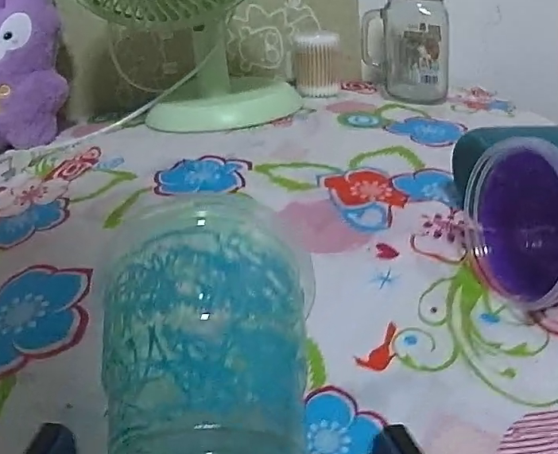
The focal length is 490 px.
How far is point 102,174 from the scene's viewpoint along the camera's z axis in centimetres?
39.1

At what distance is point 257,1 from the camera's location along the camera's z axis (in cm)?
59.0

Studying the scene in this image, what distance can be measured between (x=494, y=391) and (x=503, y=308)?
2.16 inches

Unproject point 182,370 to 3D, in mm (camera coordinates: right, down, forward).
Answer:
(-22, 33, 109)

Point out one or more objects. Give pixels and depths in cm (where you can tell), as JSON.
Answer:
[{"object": "floral tablecloth", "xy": [36, 253], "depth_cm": 28.2}, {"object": "glass jar", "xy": [416, 37]}, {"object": "purple plush", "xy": [10, 69], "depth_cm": 46.7}, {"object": "cotton swab pot", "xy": [319, 63], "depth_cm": 55.9}]

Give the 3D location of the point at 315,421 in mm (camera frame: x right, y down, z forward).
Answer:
(14, 67, 161)

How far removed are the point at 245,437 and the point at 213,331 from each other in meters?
0.03

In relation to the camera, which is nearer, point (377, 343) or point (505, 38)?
point (377, 343)

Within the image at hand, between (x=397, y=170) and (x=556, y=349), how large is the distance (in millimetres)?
199

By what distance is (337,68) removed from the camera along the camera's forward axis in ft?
1.88

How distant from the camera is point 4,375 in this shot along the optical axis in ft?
0.60

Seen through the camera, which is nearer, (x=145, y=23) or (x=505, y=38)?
(x=145, y=23)

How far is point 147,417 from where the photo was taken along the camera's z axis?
10.2 centimetres

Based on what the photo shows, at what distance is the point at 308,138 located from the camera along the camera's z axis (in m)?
0.43

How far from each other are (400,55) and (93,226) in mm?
386

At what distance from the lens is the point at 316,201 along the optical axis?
0.32 m

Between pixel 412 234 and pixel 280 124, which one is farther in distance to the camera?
pixel 280 124

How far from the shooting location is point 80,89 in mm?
590
